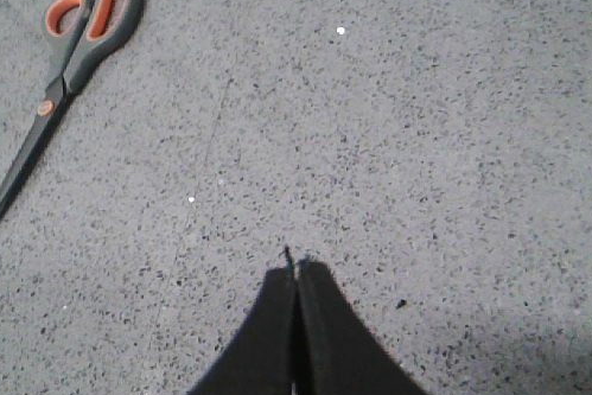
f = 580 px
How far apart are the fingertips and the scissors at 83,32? About 13.2 in.
